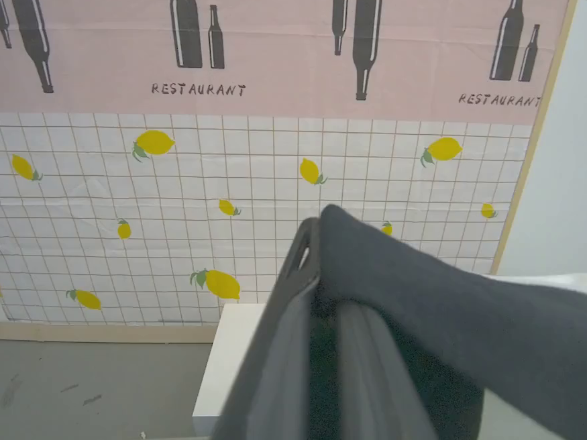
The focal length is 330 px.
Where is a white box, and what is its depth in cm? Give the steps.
Pixel: (226, 370)
Endpoints: (194, 428), (246, 304)
Size in the image = √((246 - 194)² + (428 - 304)²) = 134 px
Physical size ≈ 28.7 cm
Depth = focal length × physical size / size in the image = 330 × 28.7 / 134 = 70.7 cm
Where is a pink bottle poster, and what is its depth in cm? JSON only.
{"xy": [283, 41], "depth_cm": 58.9}
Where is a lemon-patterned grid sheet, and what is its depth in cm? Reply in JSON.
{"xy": [216, 196], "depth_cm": 70.8}
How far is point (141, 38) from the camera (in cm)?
57.3
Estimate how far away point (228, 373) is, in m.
0.66
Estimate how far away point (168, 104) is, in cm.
62.4
